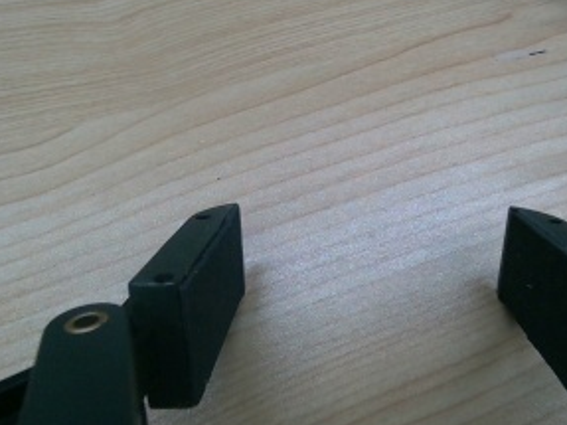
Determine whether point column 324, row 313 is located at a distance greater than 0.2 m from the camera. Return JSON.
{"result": false}
